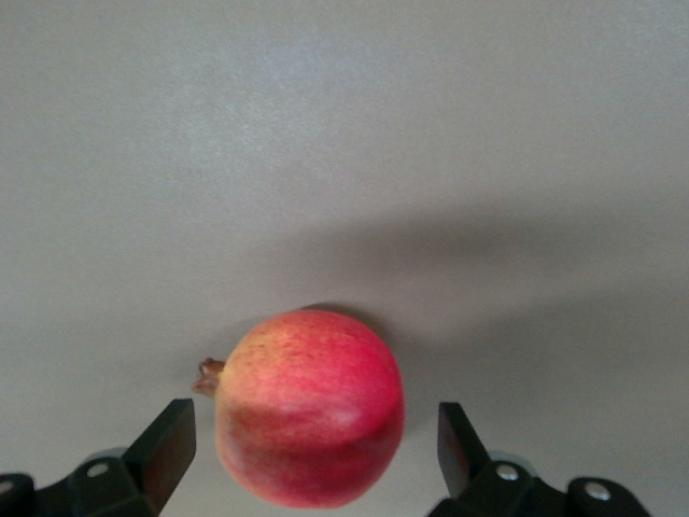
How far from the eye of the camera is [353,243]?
200 millimetres

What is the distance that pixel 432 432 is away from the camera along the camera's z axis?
8.50 inches

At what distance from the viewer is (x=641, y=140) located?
18.3cm

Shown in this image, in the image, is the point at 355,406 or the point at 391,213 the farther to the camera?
the point at 391,213

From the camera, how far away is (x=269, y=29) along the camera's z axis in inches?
7.24

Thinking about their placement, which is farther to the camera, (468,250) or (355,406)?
(468,250)

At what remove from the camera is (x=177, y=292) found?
8.24 inches

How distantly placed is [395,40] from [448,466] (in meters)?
0.170

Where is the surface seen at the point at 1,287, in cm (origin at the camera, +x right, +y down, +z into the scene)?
(-18.0, 1.4, 21.5)

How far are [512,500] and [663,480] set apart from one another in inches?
7.15

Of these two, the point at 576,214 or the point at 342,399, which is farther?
the point at 576,214

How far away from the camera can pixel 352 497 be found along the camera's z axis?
0.500 feet

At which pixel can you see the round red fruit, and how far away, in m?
(312, 409), 0.143 m

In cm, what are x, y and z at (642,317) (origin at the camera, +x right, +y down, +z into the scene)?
(14.1, 2.7, 19.8)

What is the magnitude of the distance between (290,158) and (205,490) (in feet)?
0.614

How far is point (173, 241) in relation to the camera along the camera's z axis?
0.671 ft

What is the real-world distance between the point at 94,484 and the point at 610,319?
0.703 feet

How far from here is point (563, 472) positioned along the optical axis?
8.49 inches
